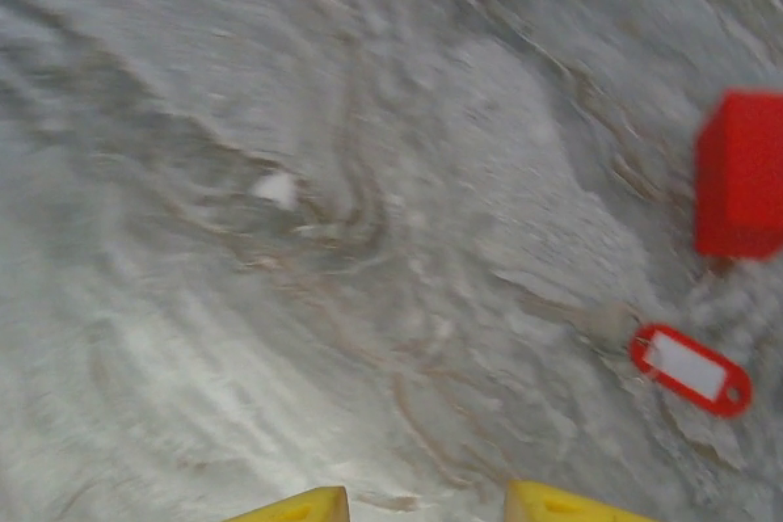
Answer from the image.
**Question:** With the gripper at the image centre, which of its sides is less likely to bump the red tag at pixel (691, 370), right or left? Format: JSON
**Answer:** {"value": "left"}

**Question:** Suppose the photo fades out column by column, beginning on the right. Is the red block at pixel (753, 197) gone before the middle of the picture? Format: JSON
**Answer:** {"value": "yes"}

